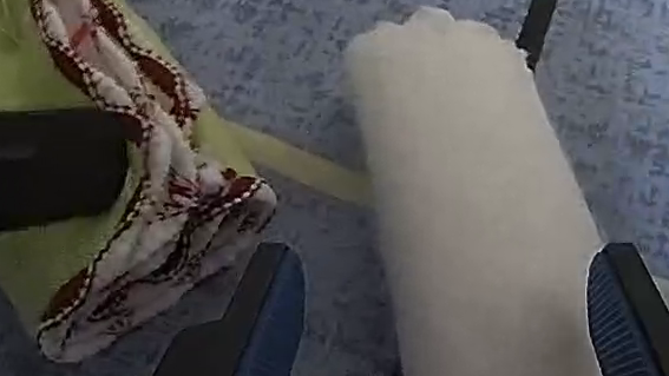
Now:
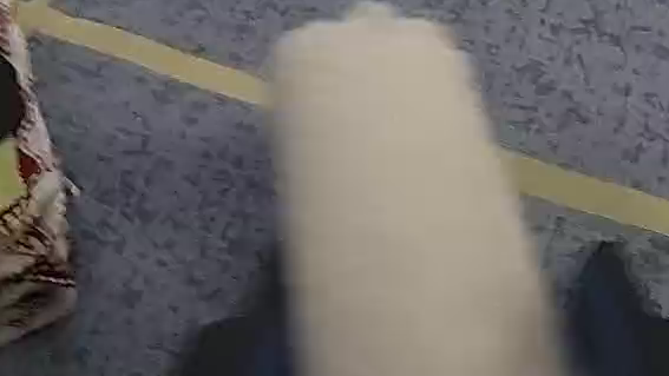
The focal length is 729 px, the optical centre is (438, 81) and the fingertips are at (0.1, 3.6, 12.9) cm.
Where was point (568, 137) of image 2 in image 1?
[332, 135]
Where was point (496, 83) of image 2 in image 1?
[278, 88]
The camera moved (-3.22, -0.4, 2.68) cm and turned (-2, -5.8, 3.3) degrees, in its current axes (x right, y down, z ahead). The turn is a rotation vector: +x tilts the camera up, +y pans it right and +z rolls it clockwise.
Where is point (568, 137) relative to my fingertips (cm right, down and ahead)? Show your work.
Match in image 1: (332, 135)
Lens distortion: small
With the camera's turn undone = (332, 135) rotated by (2, 5.8, -3.3) degrees = (409, 113)
Shift in x = 409 - 568 = -159 px
Pixels from centre = 409 - 438 = -29 px
Depth = (focal length · move right - pixels from centre · move ahead) / shift = (729 · (-3.22) - (-29) · 2.68) / (-159) = (-2347.38 - (-77.72)) / (-159) = -2269.66 / (-159) = 14.3 cm
Right of the camera = (x - centre x) · depth / focal length = (568 - 438) · 14.3 / 729 = 2.6 cm
Down from the camera = (y - centre y) · depth / focal length = (137 - 81) · 14.3 / 729 = 1.1 cm
Offset = (right, down, depth) - fingertips = (2.6, 1.1, 14.3) - (0.1, 3.6, 12.9) = (2.5, -2.5, 1.4) cm
Between the fingers? no
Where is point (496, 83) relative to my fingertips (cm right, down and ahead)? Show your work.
Match in image 1: (278, 88)
Lens distortion: small
With the camera's turn undone = (278, 88) rotated by (2, 5.8, -3.3) degrees = (354, 70)
Shift in x = 354 - 496 = -142 px
Pixels from centre = 354 - 438 = -84 px
Depth = (focal length · move right - pixels from centre · move ahead) / shift = (729 · (-3.22) - (-84) · 2.68) / (-142) = (-2347.38 - (-225.12)) / (-142) = -2122.26 / (-142) = 14.9 cm
Right of the camera = (x - centre x) · depth / focal length = (496 - 438) · 14.9 / 729 = 1.2 cm
Down from the camera = (y - centre y) · depth / focal length = (83 - 81) · 14.9 / 729 = 0.0 cm
Offset = (right, down, depth) - fingertips = (1.2, 0.0, 14.9) - (0.1, 3.6, 12.9) = (1.1, -3.6, 2.0) cm
Between the fingers? no
